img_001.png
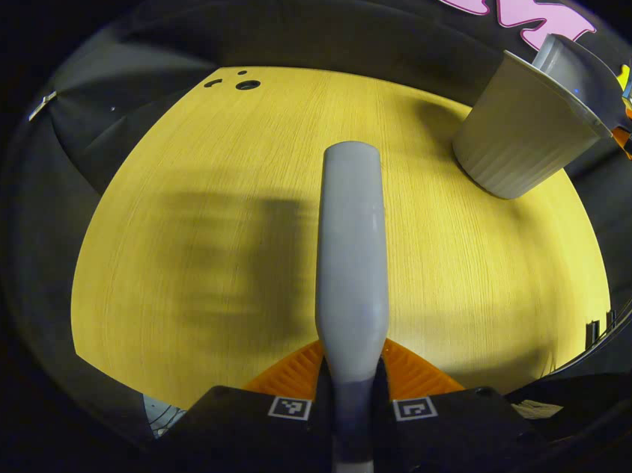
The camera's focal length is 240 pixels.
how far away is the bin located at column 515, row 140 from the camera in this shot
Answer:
Estimated at 219mm.
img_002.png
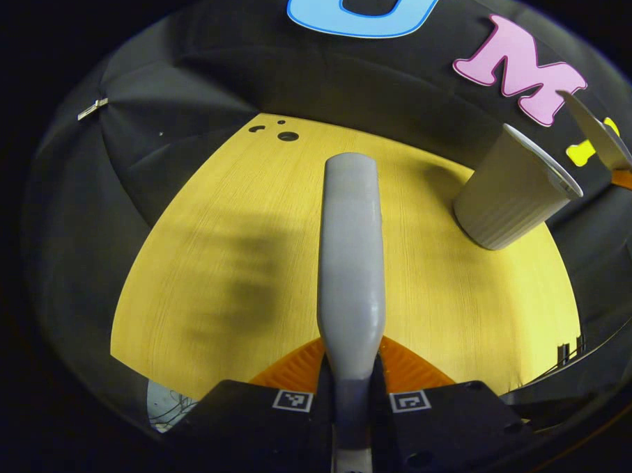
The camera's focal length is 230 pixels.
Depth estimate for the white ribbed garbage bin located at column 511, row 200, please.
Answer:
Its depth is about 277mm.
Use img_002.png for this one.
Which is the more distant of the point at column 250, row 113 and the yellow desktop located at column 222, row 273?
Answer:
It would be the point at column 250, row 113.
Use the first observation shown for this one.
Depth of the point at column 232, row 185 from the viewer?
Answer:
Roughly 292mm.
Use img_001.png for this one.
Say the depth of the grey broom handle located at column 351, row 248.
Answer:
The camera is 113mm from the grey broom handle located at column 351, row 248.
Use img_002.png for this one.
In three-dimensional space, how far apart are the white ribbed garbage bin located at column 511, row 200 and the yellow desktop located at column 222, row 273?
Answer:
It comes to 498mm.
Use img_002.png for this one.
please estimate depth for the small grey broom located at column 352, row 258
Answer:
It's about 109mm away.
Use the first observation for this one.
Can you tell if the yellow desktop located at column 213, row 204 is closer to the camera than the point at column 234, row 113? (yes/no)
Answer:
yes
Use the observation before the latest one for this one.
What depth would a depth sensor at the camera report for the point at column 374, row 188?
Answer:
It's about 126mm away.
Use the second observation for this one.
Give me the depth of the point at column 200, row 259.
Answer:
The point at column 200, row 259 sits about 307mm away.
